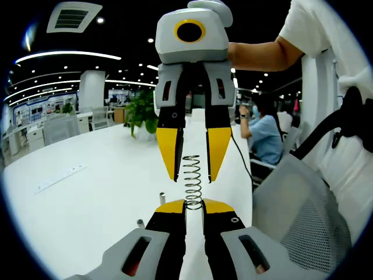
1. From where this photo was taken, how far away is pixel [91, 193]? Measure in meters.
Estimated at 0.243 m.
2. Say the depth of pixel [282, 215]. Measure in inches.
It's 6.9 in away.
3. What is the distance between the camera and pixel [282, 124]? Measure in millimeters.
That's 1951 mm.
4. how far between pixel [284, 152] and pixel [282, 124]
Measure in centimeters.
Somewhere around 143.8 cm.
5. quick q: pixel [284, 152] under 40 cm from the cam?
no
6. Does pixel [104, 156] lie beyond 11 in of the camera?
yes
